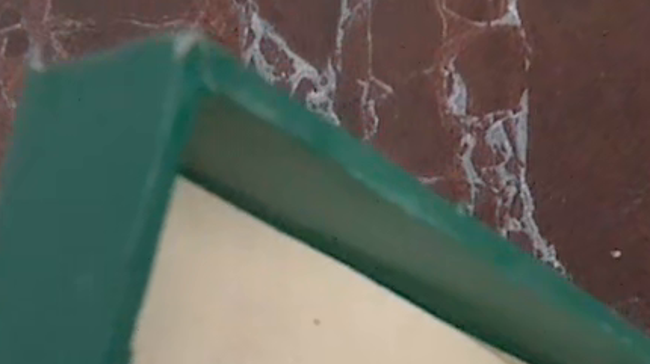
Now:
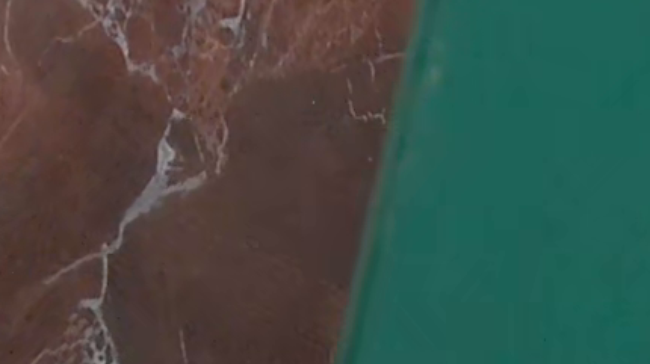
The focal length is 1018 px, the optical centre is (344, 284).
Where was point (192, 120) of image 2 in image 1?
out of view
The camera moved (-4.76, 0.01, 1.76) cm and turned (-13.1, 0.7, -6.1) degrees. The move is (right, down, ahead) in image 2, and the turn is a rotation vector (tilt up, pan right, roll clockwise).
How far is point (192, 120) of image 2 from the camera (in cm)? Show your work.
Match in image 1: out of view, so can't triangulate
Depth by eye ≈ 30.5 cm
